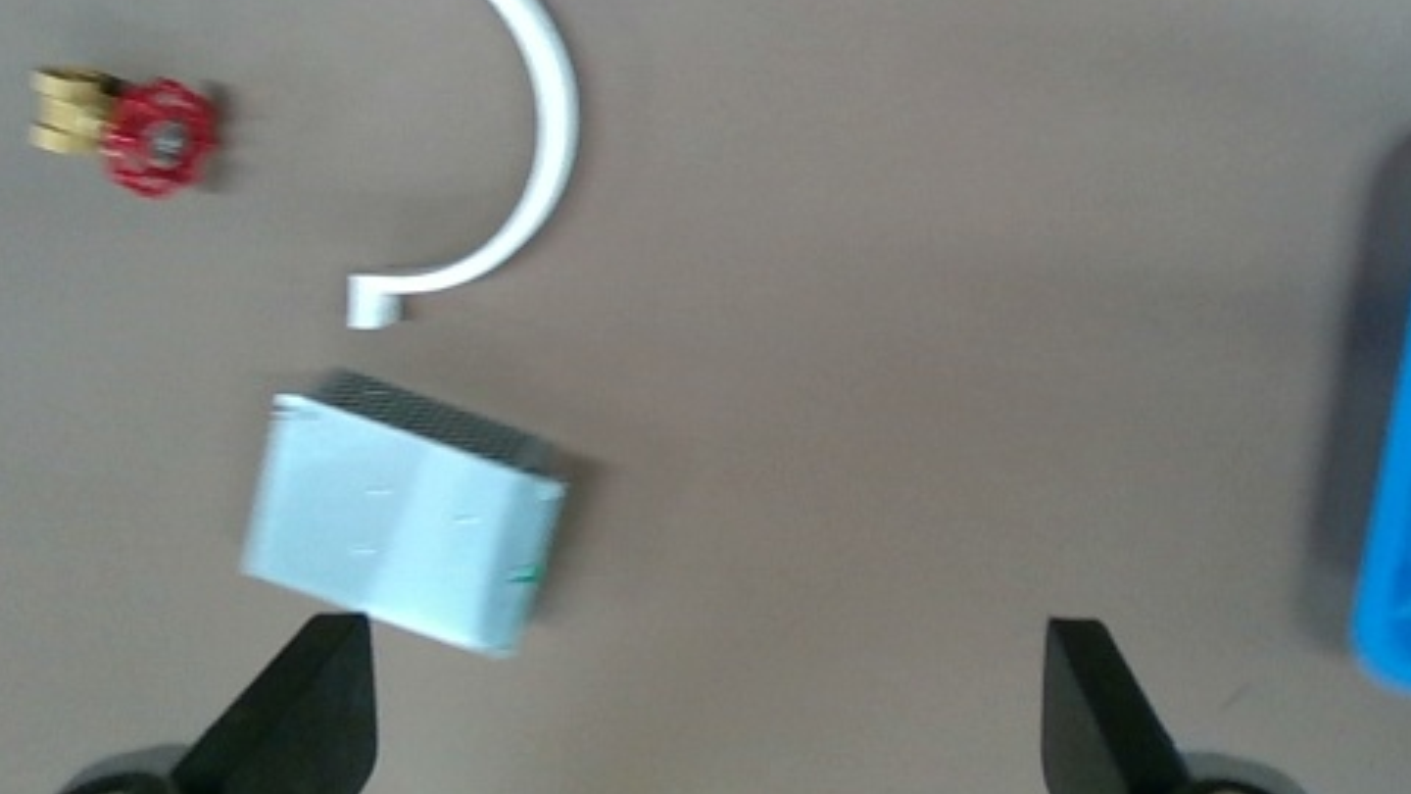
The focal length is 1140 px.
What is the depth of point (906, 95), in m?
0.49
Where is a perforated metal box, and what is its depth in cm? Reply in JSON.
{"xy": [407, 507], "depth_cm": 51.8}
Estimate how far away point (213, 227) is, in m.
0.53
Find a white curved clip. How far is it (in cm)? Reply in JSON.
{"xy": [374, 295], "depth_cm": 50.5}
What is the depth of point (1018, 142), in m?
0.49
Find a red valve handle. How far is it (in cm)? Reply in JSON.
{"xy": [160, 139], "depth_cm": 48.2}
